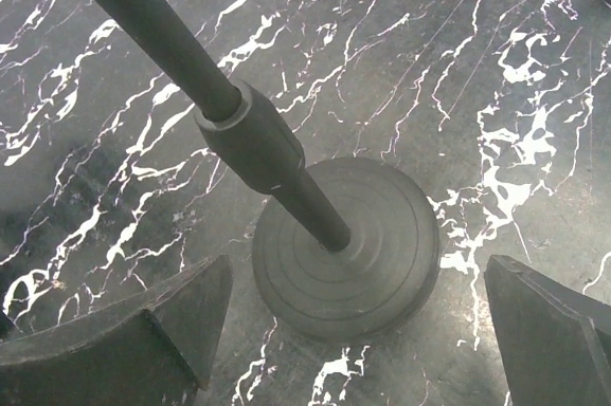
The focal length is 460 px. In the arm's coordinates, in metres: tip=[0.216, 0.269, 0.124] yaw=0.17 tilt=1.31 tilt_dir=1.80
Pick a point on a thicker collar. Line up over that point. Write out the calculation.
Thicker collar: at (252, 142)
Where the gripper would land: (404, 323)
Offset right in the picture ≈ -0.029 m
Offset up in the picture ≈ 0.036 m
Picture right, in the arm's axes = (cos(yaw), sin(yaw)) = (cos(0.17), sin(0.17)) = (0.986, 0.169)
Picture up, in the arm's axes = (-sin(yaw), cos(yaw)) = (-0.169, 0.986)
Move = offset right · picture right + offset up · picture up = -0.029 · (0.986, 0.169) + 0.036 · (-0.169, 0.986) = (-0.035, 0.031) m
Target = tip + move = (0.216, 0.269) + (-0.035, 0.031) = (0.181, 0.300) m
Length of the move = √((-0.035)² + 0.031²) = 0.047 m
Lined up to begin with (within 0.02 m)? 0.047 ≥ 0.02, so no
